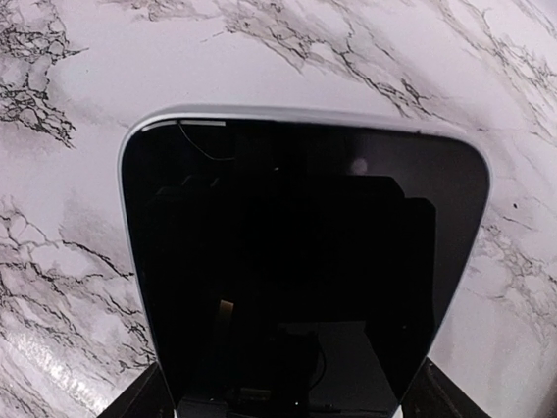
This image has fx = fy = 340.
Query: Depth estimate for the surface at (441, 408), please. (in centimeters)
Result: The camera is 6.5 centimeters from the surface at (441, 408).
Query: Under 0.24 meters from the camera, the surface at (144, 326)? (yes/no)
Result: Yes.
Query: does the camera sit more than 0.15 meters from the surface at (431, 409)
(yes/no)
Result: No.
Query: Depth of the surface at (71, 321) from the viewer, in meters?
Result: Somewhere near 0.130 meters.
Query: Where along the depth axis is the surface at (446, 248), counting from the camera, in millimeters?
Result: It's about 64 millimeters away.
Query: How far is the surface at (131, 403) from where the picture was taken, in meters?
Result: Its depth is about 0.067 meters.
